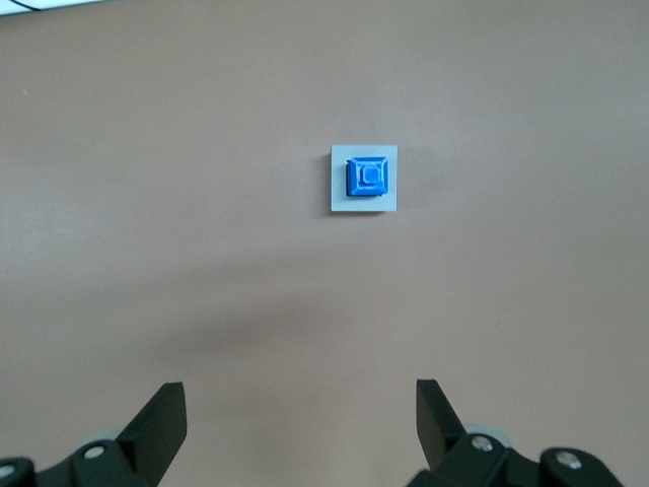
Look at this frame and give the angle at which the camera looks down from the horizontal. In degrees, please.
86°

